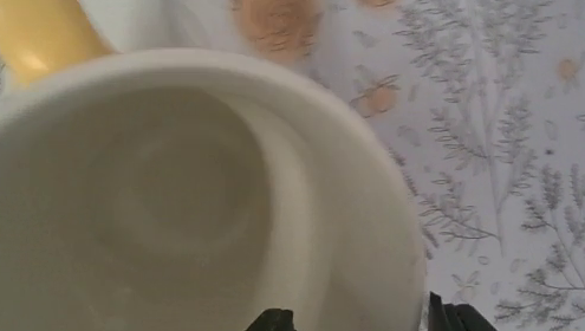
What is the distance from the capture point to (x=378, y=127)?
0.654ft

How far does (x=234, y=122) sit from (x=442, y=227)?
0.12 meters

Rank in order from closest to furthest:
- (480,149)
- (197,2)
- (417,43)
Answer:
(197,2)
(417,43)
(480,149)

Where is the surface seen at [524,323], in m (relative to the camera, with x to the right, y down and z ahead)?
(0.120, 0.082, 0.251)

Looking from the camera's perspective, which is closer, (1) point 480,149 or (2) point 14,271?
(2) point 14,271

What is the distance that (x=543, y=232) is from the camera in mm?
240

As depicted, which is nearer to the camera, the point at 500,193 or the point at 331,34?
the point at 331,34

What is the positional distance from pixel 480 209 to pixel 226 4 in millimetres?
141

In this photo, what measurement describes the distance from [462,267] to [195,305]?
0.13 meters

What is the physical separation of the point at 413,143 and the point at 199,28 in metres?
0.09

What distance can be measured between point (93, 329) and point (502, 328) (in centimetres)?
19.9

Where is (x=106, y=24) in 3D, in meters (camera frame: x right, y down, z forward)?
(-0.056, -0.044, 0.164)

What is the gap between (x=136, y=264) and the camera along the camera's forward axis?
0.500ft

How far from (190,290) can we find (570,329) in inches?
8.68

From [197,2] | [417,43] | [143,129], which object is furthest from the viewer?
[417,43]

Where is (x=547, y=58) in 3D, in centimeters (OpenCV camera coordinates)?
(11.6, -4.9, 21.7)

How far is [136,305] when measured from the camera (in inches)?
5.64

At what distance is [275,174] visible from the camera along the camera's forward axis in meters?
0.14

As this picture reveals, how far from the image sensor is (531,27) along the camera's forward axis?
210 millimetres

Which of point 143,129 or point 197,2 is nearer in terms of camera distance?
point 143,129

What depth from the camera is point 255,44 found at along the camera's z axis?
7.02 inches

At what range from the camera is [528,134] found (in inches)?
8.79

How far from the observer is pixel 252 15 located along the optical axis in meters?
0.18
